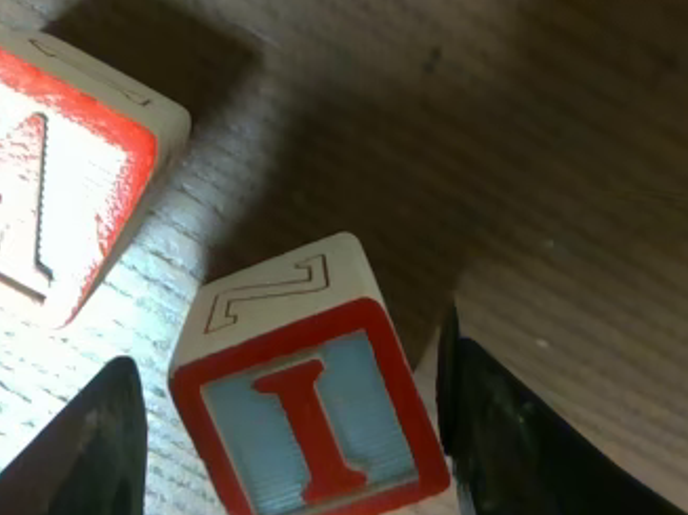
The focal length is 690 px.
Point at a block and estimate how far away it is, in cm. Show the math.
Position in the image: (299, 406)
Endpoints: (193, 438), (403, 357)
Size in pixels = √((403 − 193)² + (438 − 357)²) = 225 px
Actual size ≈ 2.9 cm
Distance from the camera = focal length × actual size ÷ size in pixels = 690 × 2.9 ÷ 225 = 8.9 cm
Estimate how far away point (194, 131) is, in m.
0.114
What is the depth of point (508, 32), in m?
0.111
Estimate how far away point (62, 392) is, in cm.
12.2
